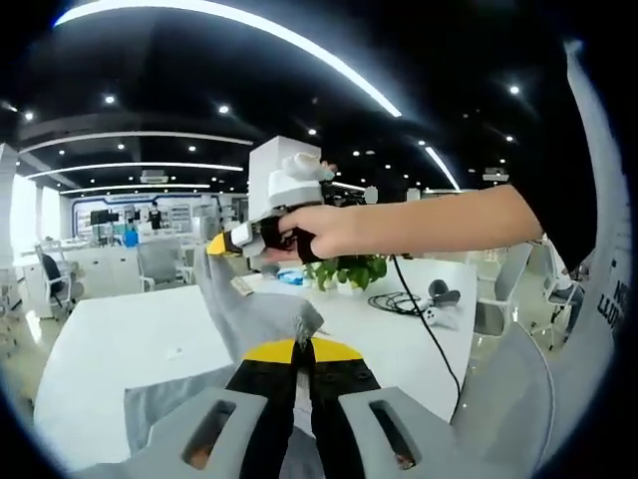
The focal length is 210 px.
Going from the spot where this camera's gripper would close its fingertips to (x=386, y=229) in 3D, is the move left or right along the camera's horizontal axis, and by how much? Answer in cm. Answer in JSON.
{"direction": "right", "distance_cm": 7.4}

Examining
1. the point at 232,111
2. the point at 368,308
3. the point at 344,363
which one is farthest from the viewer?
the point at 232,111

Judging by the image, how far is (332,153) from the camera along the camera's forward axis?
4580 millimetres

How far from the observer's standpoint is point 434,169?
494.2 cm

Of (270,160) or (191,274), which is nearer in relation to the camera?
(191,274)

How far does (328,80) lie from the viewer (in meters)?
2.25

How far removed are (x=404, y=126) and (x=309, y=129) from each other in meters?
1.80

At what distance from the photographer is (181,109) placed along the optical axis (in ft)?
7.77

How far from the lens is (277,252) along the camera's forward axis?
27.8cm

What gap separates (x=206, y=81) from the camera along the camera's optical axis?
194.0 centimetres

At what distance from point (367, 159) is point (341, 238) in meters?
5.21

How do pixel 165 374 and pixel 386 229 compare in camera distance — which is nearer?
pixel 386 229

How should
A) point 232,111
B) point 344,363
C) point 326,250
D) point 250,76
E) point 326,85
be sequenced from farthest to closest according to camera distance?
1. point 232,111
2. point 326,85
3. point 250,76
4. point 326,250
5. point 344,363

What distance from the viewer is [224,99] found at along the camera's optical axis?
2432 millimetres

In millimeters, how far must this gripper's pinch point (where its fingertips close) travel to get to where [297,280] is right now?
987

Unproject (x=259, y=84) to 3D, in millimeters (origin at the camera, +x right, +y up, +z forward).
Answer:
(-722, 2175, 2239)

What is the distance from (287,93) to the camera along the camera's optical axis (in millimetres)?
2515

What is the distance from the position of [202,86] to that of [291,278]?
2878mm

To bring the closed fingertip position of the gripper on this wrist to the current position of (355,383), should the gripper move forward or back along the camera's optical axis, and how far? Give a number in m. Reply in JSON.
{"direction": "back", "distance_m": 0.057}

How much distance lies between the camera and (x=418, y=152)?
4.18 m

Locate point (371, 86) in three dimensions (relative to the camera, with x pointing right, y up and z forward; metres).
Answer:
(0.649, 1.717, 1.787)

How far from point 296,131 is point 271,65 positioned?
5.708 ft

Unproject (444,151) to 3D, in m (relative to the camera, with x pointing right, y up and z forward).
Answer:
(3.082, 2.140, 3.897)

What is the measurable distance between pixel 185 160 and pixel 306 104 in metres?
3.51

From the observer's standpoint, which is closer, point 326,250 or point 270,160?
point 326,250

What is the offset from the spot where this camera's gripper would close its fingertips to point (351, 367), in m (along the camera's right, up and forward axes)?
(0.019, -0.003, -0.046)

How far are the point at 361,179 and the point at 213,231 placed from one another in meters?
3.77
